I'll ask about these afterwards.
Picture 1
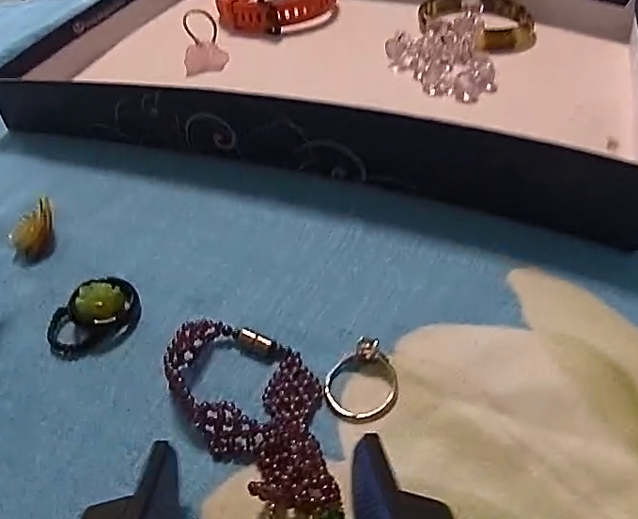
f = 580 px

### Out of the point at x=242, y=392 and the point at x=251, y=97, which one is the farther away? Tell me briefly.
The point at x=251, y=97 lies farther out.

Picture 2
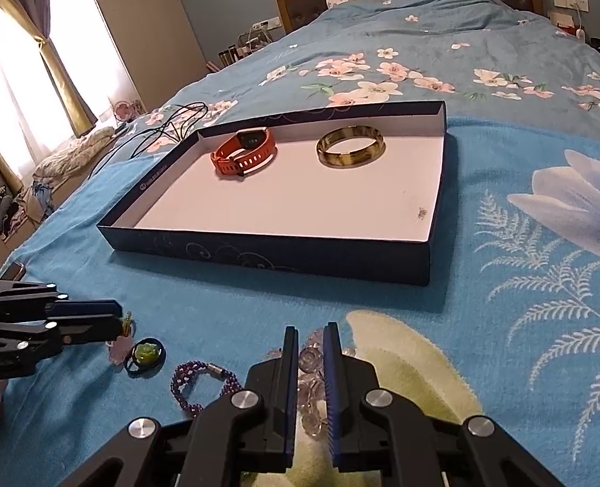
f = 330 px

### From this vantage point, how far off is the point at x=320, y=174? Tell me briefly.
Its depth is about 10.9 in.

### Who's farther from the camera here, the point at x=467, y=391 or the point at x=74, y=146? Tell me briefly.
That's the point at x=74, y=146.

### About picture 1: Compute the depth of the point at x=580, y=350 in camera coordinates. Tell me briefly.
About 5.6 in.

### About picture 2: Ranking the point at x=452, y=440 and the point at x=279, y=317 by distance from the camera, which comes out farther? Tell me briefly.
The point at x=279, y=317, it's more distant.

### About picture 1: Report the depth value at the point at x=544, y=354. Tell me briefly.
The point at x=544, y=354 sits about 5.6 in away.

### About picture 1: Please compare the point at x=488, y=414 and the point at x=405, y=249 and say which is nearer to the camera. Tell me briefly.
The nearer one is the point at x=488, y=414.

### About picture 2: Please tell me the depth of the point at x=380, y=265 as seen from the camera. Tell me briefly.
Looks like 6.6 in.

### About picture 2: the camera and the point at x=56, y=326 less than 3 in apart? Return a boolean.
false

